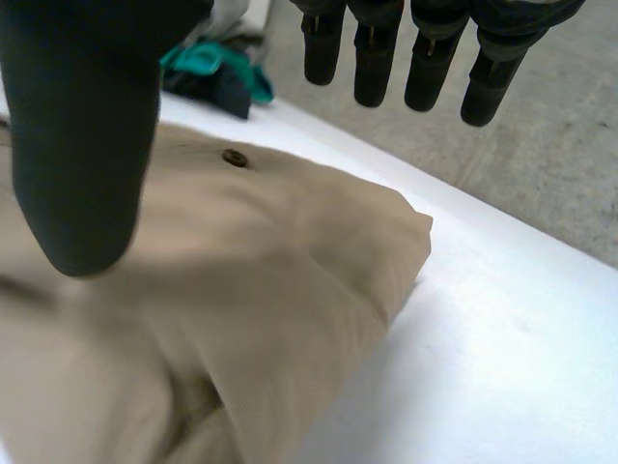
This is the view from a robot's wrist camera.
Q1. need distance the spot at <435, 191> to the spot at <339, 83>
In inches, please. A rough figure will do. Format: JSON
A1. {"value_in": 12}

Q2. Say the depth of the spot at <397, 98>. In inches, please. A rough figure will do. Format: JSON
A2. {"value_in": 27}

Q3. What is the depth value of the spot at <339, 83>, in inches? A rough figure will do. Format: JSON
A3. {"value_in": 29}

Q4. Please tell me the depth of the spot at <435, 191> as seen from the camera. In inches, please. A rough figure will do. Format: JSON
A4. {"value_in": 23}

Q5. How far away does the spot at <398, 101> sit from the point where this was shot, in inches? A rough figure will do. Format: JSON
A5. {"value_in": 27}

